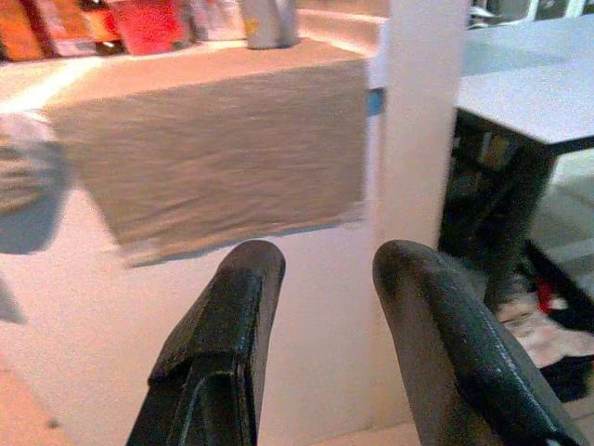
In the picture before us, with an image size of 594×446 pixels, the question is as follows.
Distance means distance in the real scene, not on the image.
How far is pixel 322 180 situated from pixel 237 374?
1.410ft

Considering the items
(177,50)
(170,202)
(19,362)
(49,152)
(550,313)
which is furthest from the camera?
(550,313)

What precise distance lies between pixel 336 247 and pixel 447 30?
30.3 centimetres

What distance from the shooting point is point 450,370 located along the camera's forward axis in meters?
0.06

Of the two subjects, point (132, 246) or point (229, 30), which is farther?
point (229, 30)

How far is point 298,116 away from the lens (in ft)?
1.39

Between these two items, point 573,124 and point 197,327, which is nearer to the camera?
point 197,327

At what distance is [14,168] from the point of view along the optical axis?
0.37 metres

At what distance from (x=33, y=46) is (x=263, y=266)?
32.94 inches

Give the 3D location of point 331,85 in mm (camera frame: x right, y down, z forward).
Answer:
(34, -149, 413)

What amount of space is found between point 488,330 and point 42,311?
57.5 cm

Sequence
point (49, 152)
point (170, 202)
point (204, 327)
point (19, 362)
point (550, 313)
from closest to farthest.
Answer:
point (204, 327) → point (49, 152) → point (170, 202) → point (19, 362) → point (550, 313)

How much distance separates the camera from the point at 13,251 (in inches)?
17.21

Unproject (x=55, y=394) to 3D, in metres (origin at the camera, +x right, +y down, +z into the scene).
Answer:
(-0.380, 0.265, 0.586)

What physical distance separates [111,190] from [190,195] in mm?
84

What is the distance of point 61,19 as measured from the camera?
670 mm

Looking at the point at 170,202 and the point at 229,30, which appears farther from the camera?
the point at 229,30

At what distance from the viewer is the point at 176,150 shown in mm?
410

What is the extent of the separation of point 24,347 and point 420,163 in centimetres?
59.2

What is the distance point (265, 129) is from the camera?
42.2 centimetres

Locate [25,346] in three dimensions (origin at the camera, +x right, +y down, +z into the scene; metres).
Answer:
(-0.377, 0.169, 0.519)

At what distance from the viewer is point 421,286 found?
75 mm

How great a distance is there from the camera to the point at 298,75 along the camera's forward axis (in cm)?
40.1
